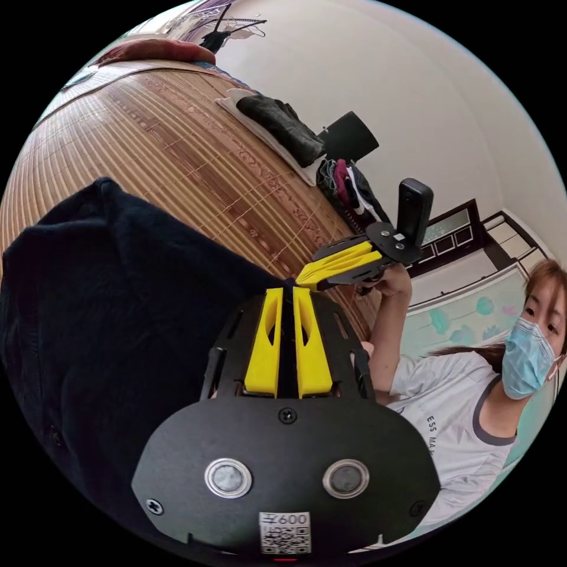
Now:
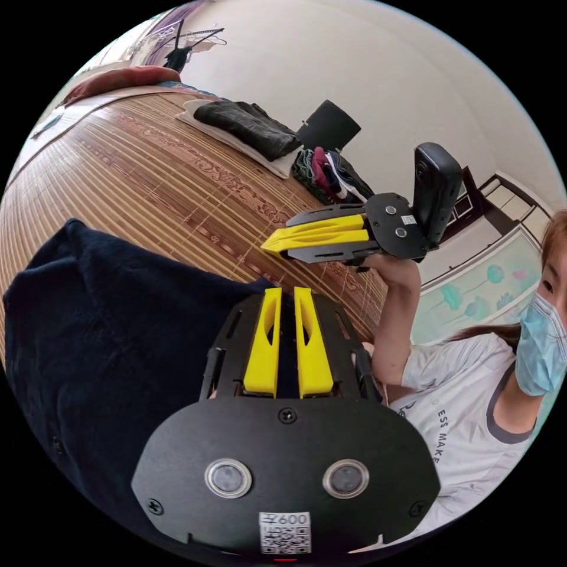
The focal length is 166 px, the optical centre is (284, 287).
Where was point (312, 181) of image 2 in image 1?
[333, 192]
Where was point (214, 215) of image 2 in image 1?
[255, 209]
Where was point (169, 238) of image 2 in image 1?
[211, 223]
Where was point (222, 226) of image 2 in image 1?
[262, 221]
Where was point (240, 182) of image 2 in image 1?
[278, 183]
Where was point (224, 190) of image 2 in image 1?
[265, 187]
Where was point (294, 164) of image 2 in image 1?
[318, 172]
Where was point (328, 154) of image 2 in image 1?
[349, 168]
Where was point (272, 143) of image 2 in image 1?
[307, 151]
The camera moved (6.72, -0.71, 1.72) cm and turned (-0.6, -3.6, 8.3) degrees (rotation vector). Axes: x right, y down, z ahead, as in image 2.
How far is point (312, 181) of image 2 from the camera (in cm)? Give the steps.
Same point in image 1: (333, 192)
Lens distortion: too large to triangulate
Depth: about 51.8 cm
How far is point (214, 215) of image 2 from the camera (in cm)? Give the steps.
Same point in image 1: (255, 209)
Lens distortion: too large to triangulate
Depth: about 25.6 cm
